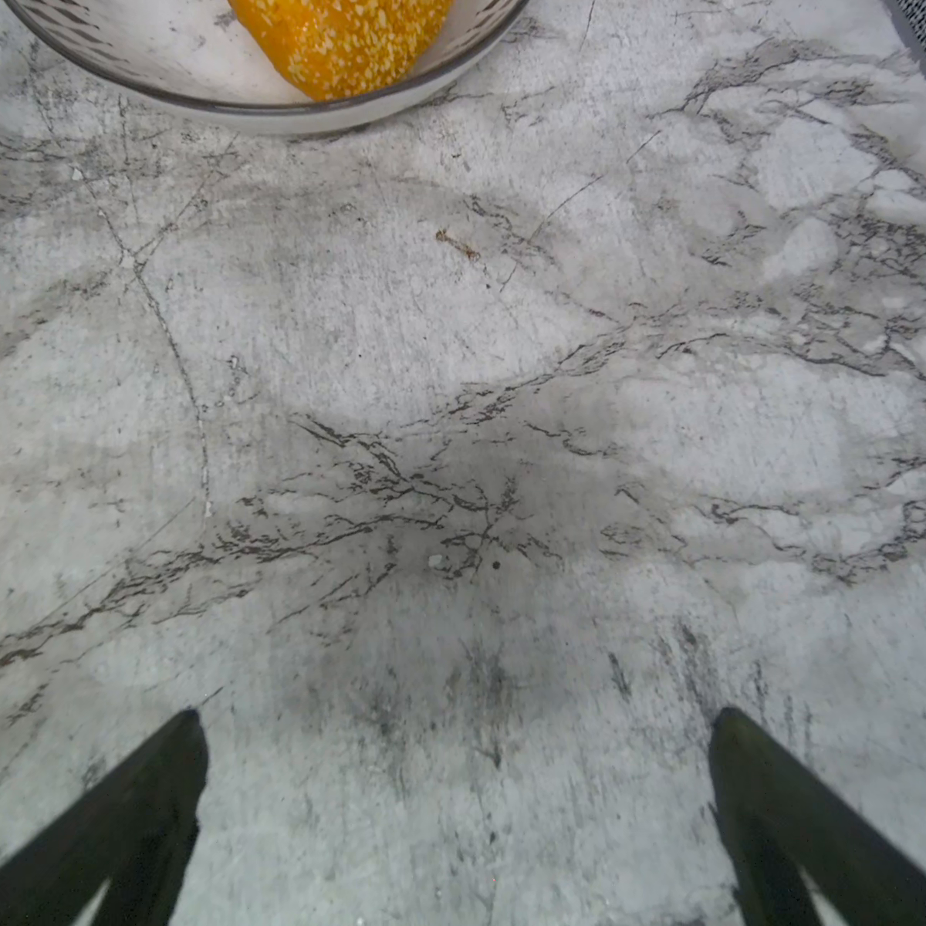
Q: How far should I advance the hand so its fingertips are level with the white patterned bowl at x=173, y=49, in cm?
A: 18.9 centimeters.
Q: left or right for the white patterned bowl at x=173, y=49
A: Left.
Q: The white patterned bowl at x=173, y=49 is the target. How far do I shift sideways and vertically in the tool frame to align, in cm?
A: 11.7 centimeters left, 12.9 centimeters up.
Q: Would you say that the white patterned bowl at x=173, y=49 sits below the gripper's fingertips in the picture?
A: No.
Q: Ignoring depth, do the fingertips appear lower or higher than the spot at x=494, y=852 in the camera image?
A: Higher.
